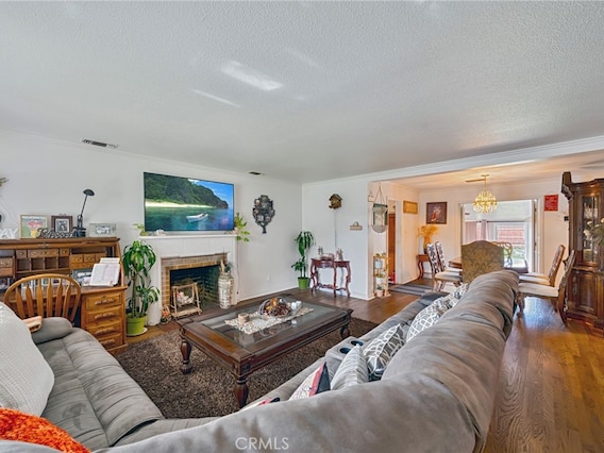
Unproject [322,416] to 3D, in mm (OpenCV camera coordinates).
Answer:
(40, 387, 551)

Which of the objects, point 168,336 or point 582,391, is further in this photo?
point 168,336

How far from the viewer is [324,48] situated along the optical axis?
1.48 m

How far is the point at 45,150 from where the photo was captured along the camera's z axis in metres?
2.79

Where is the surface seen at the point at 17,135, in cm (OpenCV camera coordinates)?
(-294, -94, 262)

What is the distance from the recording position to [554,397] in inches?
83.7

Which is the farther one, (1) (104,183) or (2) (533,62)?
(1) (104,183)

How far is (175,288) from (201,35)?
3501mm

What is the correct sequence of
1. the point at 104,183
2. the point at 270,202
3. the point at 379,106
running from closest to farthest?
the point at 379,106
the point at 104,183
the point at 270,202

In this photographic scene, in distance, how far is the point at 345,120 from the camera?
246 cm

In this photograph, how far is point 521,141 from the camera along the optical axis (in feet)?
10.6

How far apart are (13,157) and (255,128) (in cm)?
254

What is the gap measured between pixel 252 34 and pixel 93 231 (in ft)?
9.82

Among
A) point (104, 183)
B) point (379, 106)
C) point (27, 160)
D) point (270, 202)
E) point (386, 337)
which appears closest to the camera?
point (386, 337)

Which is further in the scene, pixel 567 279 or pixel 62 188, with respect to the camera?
pixel 567 279

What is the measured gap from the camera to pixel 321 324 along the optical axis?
244 centimetres

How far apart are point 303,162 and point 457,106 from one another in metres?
2.11

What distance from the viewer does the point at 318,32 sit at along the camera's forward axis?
1363 millimetres

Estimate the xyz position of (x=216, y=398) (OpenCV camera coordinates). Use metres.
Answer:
(-0.66, 1.30, 2.00)

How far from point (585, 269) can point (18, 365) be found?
5703mm

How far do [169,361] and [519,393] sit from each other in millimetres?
2966

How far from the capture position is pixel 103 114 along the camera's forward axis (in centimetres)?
220

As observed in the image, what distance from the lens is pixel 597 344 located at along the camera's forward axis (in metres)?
3.07
